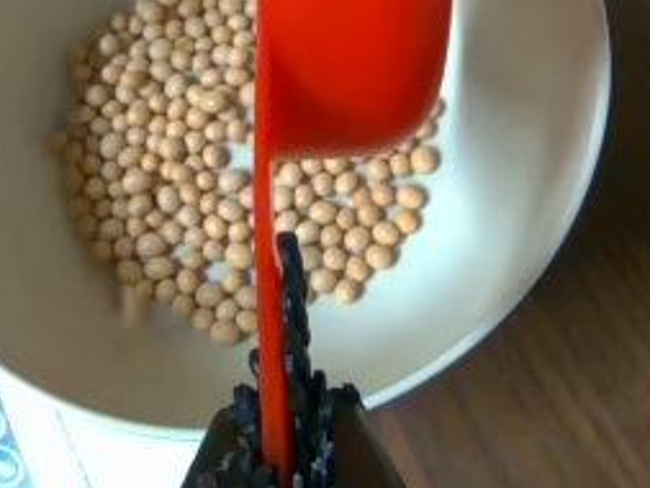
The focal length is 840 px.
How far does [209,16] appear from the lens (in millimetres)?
249

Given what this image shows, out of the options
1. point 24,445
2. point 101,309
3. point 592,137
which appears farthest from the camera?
point 24,445

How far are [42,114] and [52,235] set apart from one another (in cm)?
3.7

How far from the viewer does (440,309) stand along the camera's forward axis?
199 mm

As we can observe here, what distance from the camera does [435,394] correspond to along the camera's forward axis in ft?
0.869

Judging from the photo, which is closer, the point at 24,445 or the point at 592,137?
the point at 592,137

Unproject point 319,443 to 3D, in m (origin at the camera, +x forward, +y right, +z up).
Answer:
(0.080, -0.001, -0.018)

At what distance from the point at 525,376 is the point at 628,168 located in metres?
0.076

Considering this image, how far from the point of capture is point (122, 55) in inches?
9.65

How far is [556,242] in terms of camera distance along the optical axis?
0.541 ft

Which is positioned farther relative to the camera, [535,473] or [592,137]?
[535,473]

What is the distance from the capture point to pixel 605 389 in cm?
26.3

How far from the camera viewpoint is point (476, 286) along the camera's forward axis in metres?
0.188

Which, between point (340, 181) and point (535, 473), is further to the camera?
point (535, 473)

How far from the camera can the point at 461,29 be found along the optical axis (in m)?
0.225

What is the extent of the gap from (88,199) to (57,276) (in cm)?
2.7

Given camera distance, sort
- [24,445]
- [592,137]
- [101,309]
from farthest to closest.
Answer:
[24,445] → [101,309] → [592,137]

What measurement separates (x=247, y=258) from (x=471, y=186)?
0.209 feet

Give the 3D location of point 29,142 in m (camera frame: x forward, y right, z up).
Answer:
(0.236, -0.086, 0.029)

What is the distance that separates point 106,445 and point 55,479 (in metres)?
0.018

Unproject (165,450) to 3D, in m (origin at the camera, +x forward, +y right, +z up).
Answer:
(0.244, -0.046, -0.059)

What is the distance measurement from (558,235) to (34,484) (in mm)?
170

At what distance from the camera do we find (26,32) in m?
0.229
